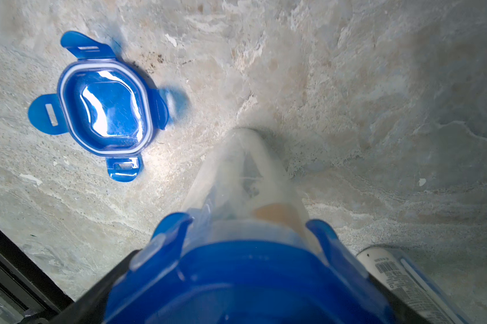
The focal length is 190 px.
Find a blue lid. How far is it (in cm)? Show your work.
Location: (105, 105)
Opposite edges: (76, 141), (126, 65)
Span in the image = sqrt((126 - 76)^2 + (141 - 65)^2) = 91 px
Actual span: about 8.5 cm
Depth = focal length * actual span / span in the image = 190 * 8.5 / 91 = 17.7 cm
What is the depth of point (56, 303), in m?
0.28
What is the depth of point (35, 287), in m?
0.27
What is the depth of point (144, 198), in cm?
21.8
